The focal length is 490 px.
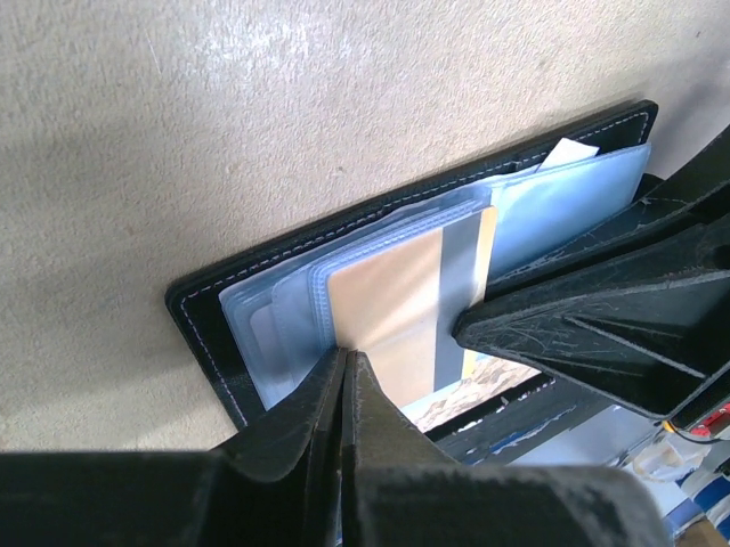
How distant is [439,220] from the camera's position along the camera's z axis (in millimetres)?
135

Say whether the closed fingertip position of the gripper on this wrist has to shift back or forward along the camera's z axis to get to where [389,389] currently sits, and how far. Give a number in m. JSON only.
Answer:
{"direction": "forward", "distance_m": 0.030}

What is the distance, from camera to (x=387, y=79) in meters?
0.107

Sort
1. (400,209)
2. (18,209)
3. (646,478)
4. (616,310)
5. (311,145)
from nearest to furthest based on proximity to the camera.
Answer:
(18,209) < (311,145) < (400,209) < (616,310) < (646,478)

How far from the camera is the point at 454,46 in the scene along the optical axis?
11.1 centimetres

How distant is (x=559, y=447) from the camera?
0.465 metres

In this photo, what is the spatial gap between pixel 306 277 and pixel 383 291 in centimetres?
2.6

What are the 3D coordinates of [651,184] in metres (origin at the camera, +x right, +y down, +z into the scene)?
(0.109, -0.034, 0.184)

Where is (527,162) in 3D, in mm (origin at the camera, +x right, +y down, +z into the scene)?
(49, -33, 145)

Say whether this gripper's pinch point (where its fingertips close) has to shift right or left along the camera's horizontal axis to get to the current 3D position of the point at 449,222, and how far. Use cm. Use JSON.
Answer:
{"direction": "right", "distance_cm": 3.0}

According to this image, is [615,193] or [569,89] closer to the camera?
[569,89]

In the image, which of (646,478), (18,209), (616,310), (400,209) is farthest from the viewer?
(646,478)

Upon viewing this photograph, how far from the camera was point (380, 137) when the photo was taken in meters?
0.117

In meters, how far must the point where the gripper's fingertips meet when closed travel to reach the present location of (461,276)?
0.045

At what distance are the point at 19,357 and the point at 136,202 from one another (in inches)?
1.79

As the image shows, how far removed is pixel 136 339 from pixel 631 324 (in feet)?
0.494

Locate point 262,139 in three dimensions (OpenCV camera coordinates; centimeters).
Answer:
(-2.1, -2.8, 10.2)

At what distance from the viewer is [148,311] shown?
0.383 feet

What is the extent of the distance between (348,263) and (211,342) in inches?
1.60

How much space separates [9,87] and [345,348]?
0.103 meters

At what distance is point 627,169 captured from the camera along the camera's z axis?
16.8 centimetres

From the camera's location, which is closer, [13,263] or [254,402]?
[13,263]

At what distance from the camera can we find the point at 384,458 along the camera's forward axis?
7.2 cm

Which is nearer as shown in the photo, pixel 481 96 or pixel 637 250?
pixel 481 96

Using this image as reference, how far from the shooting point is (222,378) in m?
0.136

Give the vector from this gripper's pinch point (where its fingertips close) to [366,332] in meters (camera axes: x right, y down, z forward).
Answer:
(0.006, -0.008, 0.002)

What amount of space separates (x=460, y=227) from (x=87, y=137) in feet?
0.307
